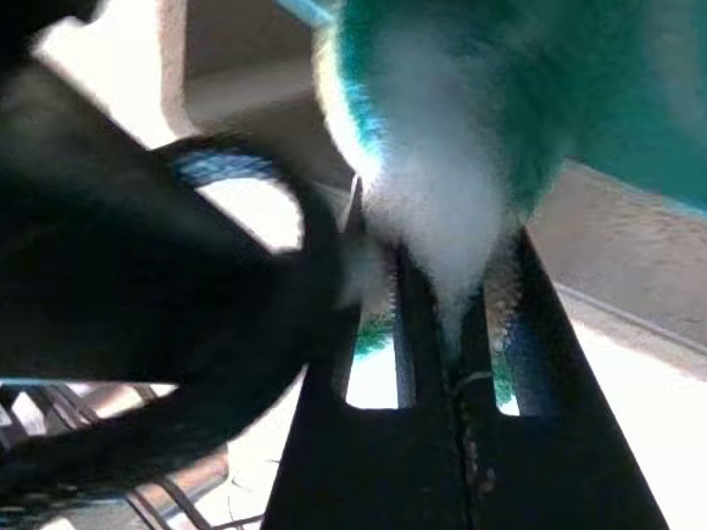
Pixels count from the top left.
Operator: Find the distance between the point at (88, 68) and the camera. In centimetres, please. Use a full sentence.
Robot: Looking through the camera, the point at (88, 68) is about 34.4cm away.
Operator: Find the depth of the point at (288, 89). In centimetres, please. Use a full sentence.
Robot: From the viewpoint of this photo, the point at (288, 89) is 35.1cm away.
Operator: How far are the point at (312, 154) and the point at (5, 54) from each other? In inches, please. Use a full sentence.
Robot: A straight line from the point at (312, 154) to the point at (5, 54) would be 10.3in long.
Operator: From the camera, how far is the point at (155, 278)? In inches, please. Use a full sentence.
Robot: The point at (155, 278) is at a depth of 2.7in.
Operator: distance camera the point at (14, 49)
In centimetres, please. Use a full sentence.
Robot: The camera sees the point at (14, 49) at a depth of 7.5cm.
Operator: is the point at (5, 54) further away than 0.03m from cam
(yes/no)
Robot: Yes.
